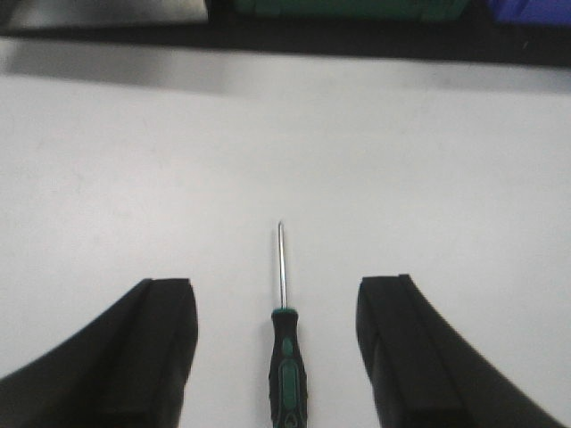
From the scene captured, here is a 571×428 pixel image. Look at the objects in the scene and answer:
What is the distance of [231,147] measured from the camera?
1.789 feet

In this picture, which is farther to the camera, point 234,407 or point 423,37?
point 423,37

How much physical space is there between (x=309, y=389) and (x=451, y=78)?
0.49m

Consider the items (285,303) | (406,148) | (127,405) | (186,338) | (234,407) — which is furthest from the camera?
(406,148)

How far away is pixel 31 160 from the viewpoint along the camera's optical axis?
0.51m

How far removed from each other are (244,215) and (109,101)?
0.25 m

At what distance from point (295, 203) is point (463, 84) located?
0.33 metres

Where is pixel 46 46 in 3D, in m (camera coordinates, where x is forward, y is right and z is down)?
(0.626, -0.324, -0.209)

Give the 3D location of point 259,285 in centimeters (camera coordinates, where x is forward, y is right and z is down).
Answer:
(44.5, -1.8, 9.2)

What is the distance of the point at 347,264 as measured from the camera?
1.530 ft

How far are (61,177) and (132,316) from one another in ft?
1.52

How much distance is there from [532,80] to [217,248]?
1.760 ft

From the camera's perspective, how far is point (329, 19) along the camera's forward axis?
25.87 inches

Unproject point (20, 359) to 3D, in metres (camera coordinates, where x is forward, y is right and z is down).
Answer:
(0.386, -0.223, 0.144)

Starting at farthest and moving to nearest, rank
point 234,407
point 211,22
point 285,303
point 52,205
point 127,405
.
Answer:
1. point 211,22
2. point 52,205
3. point 285,303
4. point 234,407
5. point 127,405

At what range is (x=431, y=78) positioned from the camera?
2.130 ft

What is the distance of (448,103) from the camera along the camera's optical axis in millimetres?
620

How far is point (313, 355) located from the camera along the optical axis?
1.342 ft

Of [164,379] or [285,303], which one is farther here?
[285,303]

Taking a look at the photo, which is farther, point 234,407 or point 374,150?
point 374,150

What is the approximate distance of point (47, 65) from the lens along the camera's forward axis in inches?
23.75

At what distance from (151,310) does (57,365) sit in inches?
0.94

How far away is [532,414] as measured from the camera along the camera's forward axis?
0.07 m
